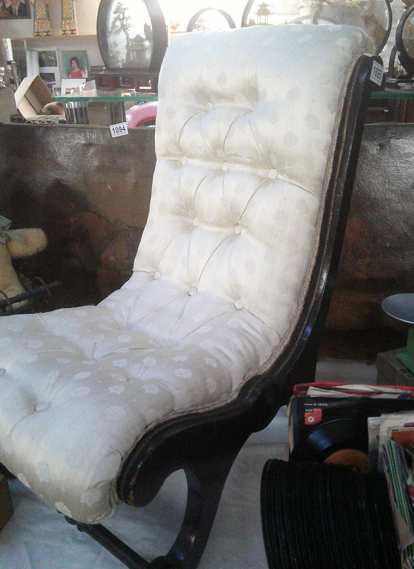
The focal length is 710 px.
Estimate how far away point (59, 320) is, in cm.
137.9
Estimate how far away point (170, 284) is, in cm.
143.9
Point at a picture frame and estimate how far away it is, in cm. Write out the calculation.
Position in the image: (49, 66)
Opposite edges: (44, 48), (50, 90)
Apparent span = √((50 − 44)² + (90 − 48)²) = 42 px
Actual span ≈ 16.3 cm
Distance from the camera = focal length × actual span ÷ apparent span = 710 × 16.3 ÷ 42 = 275.5 cm
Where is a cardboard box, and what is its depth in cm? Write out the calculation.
Position in the image: (32, 96)
Opposite edges: (25, 118), (38, 75)
Apparent span = √((38 − 25)² + (118 − 75)²) = 45 px
Actual span ≈ 13.3 cm
Distance from the camera = focal length × actual span ÷ apparent span = 710 × 13.3 ÷ 45 = 209.8 cm
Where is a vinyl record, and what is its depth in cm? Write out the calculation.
Position in the image: (332, 439)
Opposite edges: (290, 453), (366, 428)
Apparent span = √((366 − 290)² + (453 − 428)²) = 80 px
Actual span ≈ 14.4 cm
Distance from the camera = focal length × actual span ÷ apparent span = 710 × 14.4 ÷ 80 = 127.8 cm
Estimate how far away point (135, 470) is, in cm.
110.3
